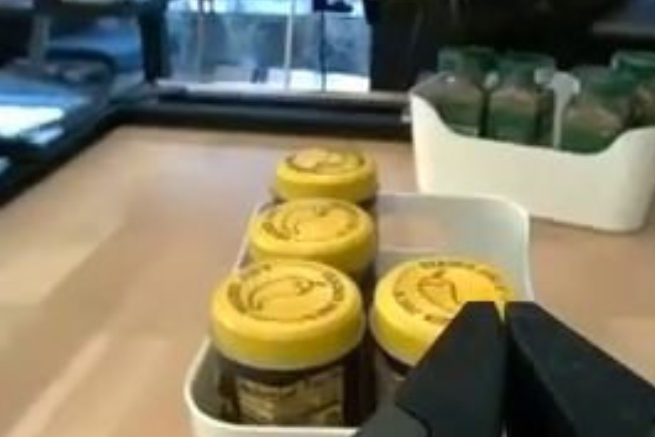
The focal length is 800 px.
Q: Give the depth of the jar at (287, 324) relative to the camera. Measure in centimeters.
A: 24.4 centimeters
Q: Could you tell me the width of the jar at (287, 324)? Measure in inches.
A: 1.8 inches
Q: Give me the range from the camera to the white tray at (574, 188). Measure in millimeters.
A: 581 millimeters
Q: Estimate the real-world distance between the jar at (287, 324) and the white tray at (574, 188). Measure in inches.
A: 14.8 inches
